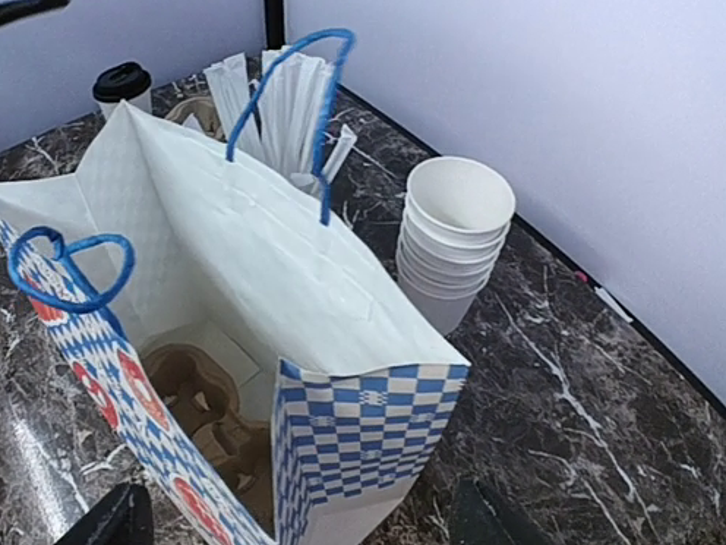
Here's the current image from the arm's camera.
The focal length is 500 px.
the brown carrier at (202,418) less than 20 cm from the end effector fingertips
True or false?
false
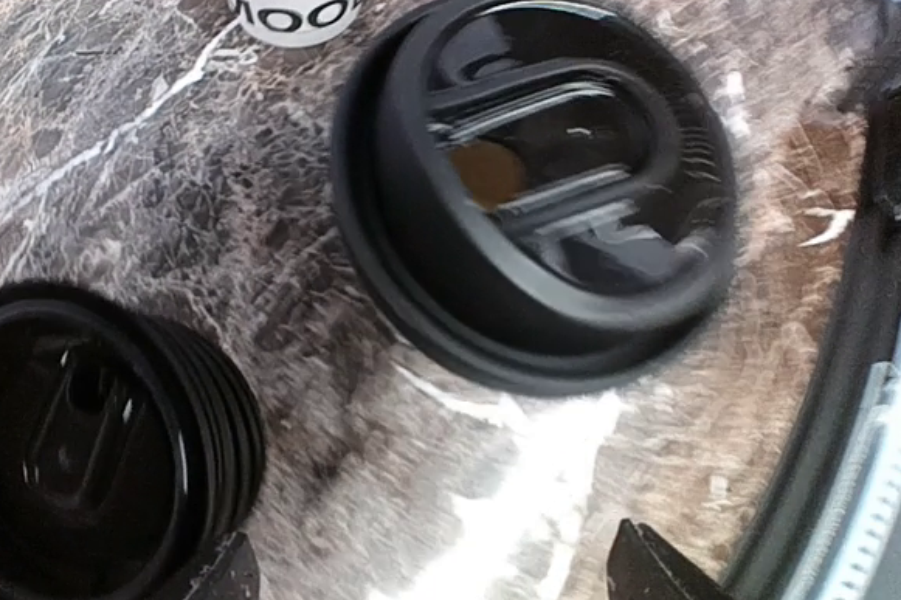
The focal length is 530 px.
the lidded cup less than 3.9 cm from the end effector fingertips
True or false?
false
